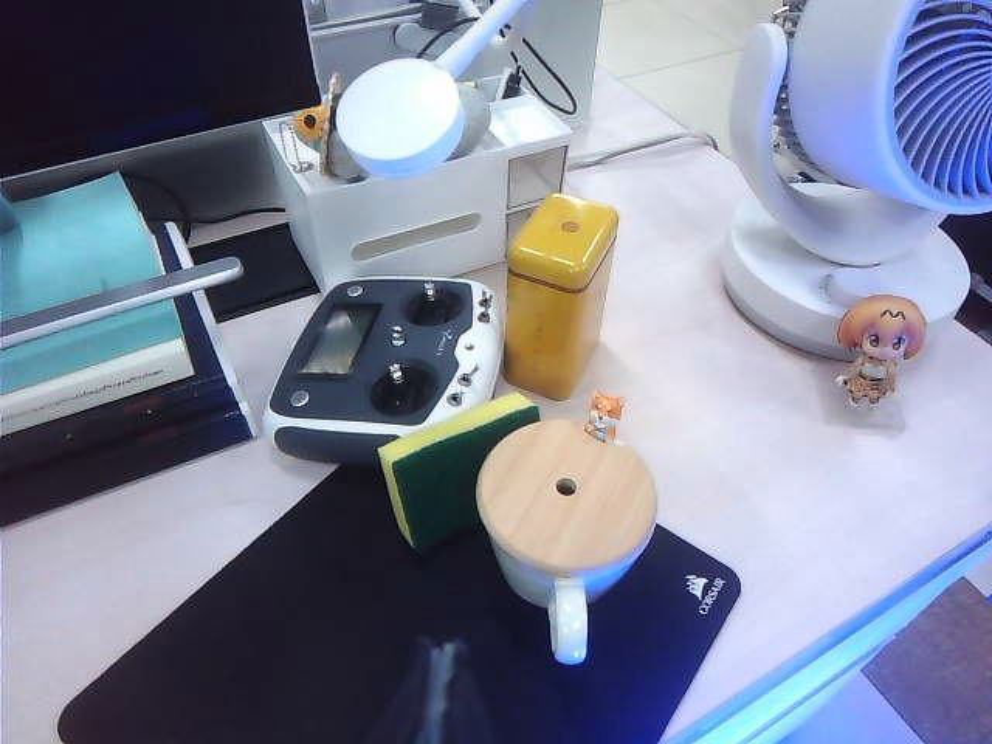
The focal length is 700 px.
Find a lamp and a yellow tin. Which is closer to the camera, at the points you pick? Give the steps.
Lamp: at (420, 117), depth ≈ 36.5 cm
Yellow tin: at (558, 310), depth ≈ 49.5 cm
Compare the depths: 36.5 < 49.5
Answer: lamp
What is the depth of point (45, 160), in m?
0.441
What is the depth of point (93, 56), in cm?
42.1
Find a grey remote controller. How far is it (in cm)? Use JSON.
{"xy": [389, 365], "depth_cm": 50.7}
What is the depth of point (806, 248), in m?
0.609
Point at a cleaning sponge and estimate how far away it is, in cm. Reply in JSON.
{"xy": [458, 467], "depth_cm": 44.4}
